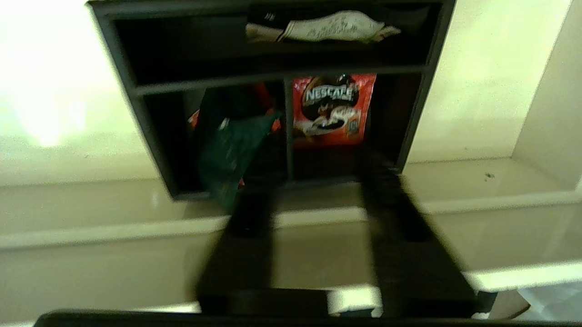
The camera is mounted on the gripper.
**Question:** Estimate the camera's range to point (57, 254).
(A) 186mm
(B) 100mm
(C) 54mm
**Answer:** (A)

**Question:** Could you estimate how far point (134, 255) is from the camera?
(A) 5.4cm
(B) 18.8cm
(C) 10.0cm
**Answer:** (B)

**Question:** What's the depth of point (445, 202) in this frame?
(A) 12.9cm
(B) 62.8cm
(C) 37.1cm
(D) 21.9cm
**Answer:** (D)

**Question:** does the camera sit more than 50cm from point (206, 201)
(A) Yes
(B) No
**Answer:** (B)

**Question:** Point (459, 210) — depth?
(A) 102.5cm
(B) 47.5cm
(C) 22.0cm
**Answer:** (C)

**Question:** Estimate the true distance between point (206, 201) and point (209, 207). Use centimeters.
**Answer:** 0.5cm.

